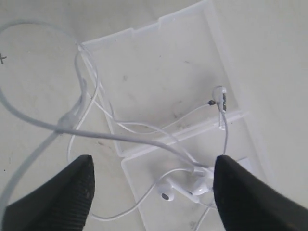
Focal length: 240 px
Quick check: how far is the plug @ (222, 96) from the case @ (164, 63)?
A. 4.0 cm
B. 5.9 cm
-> B.
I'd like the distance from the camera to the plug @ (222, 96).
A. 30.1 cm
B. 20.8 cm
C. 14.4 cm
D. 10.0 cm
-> B.
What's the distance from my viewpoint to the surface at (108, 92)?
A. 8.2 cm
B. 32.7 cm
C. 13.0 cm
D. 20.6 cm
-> D.
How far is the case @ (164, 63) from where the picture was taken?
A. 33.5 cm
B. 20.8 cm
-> B.
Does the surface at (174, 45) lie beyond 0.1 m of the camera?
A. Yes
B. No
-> A.
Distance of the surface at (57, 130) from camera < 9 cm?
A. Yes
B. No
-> B.
